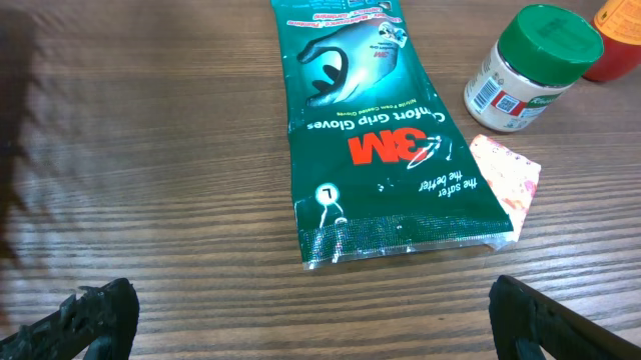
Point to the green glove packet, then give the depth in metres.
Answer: 366,140, 0.242 m
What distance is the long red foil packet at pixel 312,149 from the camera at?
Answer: long red foil packet not found
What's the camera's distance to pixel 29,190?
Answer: about 0.224 m
